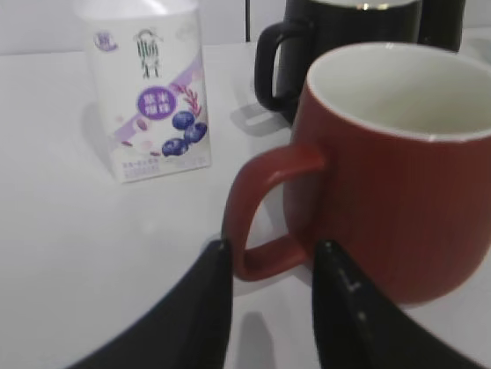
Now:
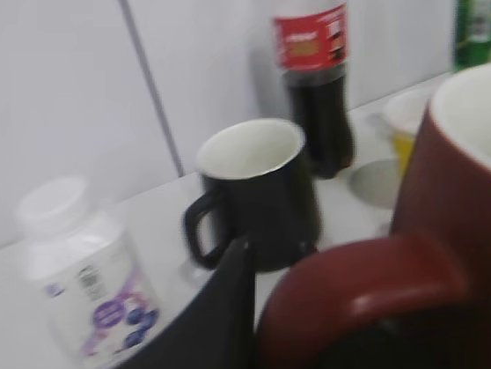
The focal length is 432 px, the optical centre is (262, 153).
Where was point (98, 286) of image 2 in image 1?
[155, 62]
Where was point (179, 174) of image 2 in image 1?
[246, 38]
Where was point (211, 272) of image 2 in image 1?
[266, 125]
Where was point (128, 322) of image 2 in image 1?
[174, 124]
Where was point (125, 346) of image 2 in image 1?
[162, 151]
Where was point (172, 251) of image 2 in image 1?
[227, 99]
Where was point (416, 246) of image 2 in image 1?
on the gripper
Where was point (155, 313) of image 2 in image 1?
[203, 128]
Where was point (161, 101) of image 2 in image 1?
out of view
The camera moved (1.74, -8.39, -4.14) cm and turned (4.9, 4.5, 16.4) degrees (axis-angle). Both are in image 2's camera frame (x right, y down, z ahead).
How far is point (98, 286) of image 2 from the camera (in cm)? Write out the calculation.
In image 1: (155, 62)
Lens distortion: small
Corrected for the turn = (155, 62) rotated by (-4.9, -4.5, -16.4) degrees = (103, 137)
Parallax in y = 137 - 286 = -149 px
Pixels from centre = 137 - 153 = -16 px
Depth = (focal length * move down - pixels from centre * move ahead) / parallax = (432 * (-8.39) - (-16) * (-4.14)) / (-149) = (-3624.48 - 66.24) / (-149) = -3690.72 / (-149) = 24.8 cm
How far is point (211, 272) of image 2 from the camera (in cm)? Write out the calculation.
In image 1: (266, 125)
Lens distortion: small
Corrected for the turn = (266, 125) rotated by (-4.9, -4.5, -16.4) degrees = (230, 166)
Parallax in y = 166 - 272 = -106 px
Pixels from centre = 166 - 153 = 13 px
Depth = (focal length * move down - pixels from centre * move ahead) / parallax = (432 * (-8.39) - 13 * (-4.14)) / (-106) = (-3624.48 - (-53.82)) / (-106) = -3570.66 / (-106) = 33.7 cm
